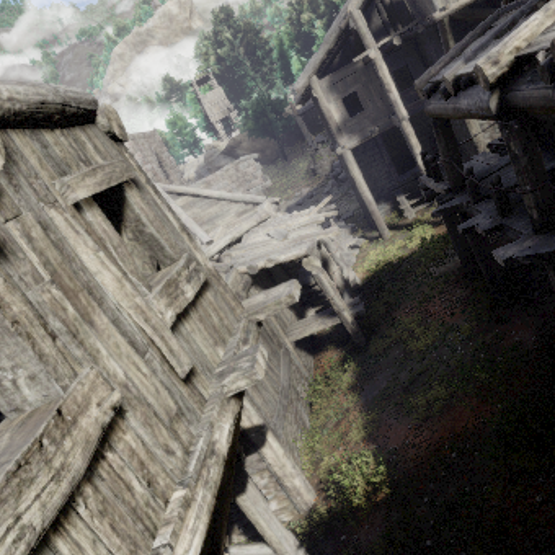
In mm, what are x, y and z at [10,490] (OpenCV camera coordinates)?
(-1101, 874, 2399)

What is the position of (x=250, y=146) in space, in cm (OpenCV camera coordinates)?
(-301, -1581, 6132)

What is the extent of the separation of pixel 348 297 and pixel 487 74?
11.8 meters

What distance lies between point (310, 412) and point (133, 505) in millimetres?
13145

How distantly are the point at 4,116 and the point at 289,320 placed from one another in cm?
1490

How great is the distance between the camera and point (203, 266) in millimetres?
5853

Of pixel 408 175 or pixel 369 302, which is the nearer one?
pixel 369 302

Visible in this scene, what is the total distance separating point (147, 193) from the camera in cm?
553

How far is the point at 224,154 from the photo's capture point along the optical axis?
63806mm

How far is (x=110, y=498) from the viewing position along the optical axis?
3.00 meters

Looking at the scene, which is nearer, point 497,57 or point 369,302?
point 497,57

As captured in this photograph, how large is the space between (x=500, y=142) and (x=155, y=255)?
11.5 metres

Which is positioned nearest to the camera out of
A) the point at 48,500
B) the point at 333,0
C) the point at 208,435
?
the point at 48,500

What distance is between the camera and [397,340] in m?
15.3

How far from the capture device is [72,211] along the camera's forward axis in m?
4.09

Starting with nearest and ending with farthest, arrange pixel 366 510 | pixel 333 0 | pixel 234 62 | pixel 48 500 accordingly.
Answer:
pixel 48 500, pixel 366 510, pixel 333 0, pixel 234 62

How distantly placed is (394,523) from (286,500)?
3.32 m

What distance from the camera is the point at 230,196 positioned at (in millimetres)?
24479

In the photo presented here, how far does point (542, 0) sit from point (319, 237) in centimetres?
974

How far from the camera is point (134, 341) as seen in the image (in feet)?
12.9

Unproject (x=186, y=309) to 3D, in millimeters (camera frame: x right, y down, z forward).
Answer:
(-817, 270, 4999)

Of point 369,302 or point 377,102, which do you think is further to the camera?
point 377,102

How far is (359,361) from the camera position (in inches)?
636
